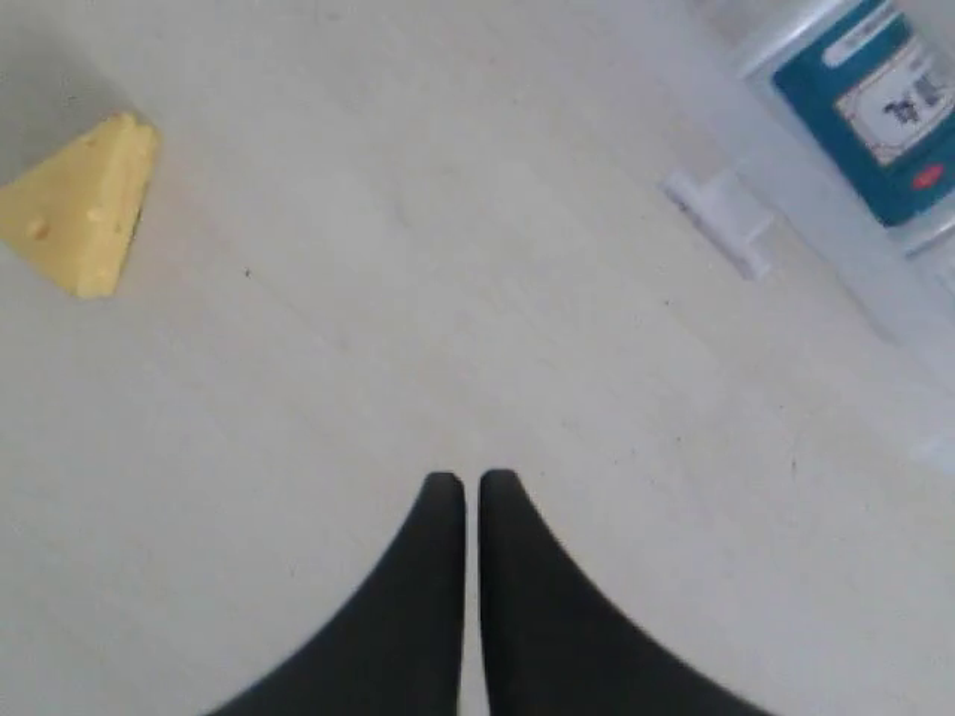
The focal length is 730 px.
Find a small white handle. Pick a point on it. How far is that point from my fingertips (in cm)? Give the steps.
Where the fingertips would meet: pixel (472, 521), depth ~ 12.0 cm
Small white handle: pixel (722, 218), depth ~ 32.0 cm
Ahead = object depth - fingertip depth = 32.0 - 12.0 = 20.0 cm
Right of the fingertips ~ 10.8 cm
Down from the fingertips ~ -7.9 cm
Total distance = sqrt(ahead**2 + right**2 + down**2) = sqrt(20.0**2 + 10.8**2 + (-7.9)**2) = 24.1 cm
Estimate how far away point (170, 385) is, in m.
0.312
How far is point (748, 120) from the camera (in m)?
0.322
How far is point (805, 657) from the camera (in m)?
0.313
